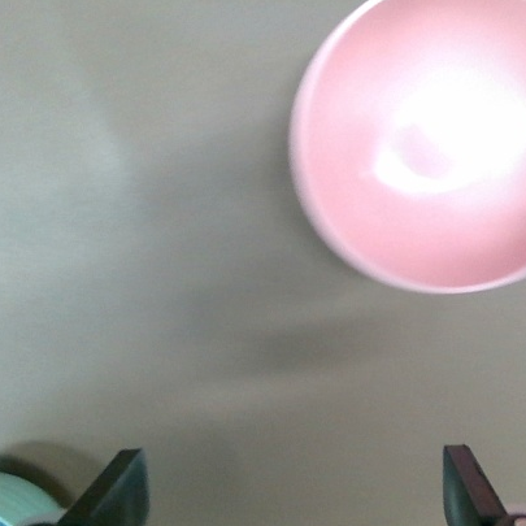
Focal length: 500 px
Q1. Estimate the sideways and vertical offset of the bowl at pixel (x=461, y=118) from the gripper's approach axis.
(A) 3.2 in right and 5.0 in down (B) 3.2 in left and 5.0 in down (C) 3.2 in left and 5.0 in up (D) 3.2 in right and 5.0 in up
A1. D

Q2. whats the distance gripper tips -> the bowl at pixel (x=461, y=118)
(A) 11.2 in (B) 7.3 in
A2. B

